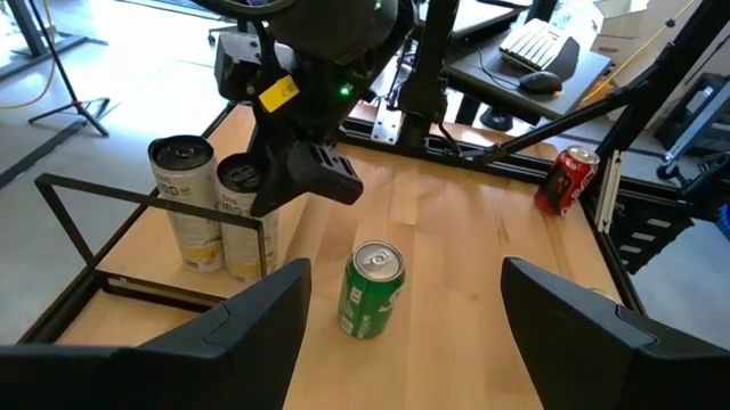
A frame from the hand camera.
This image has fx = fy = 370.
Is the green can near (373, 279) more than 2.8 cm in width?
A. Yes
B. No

A

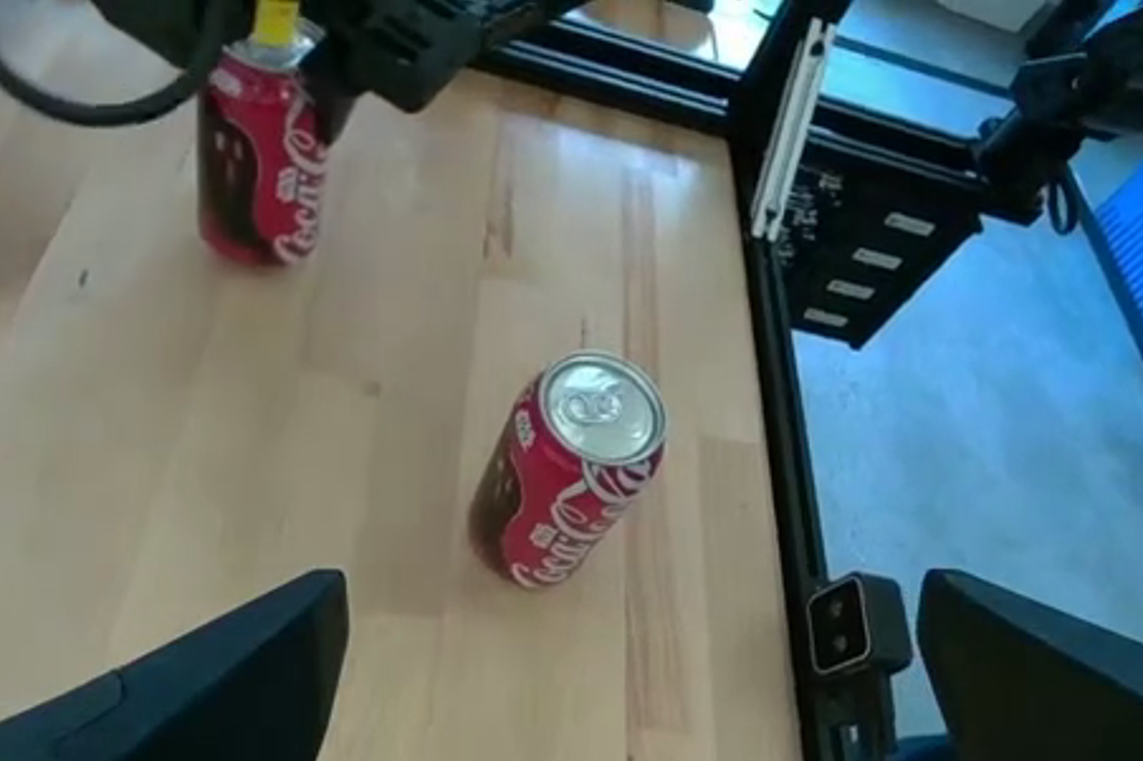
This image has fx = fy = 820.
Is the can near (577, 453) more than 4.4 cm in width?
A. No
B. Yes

B

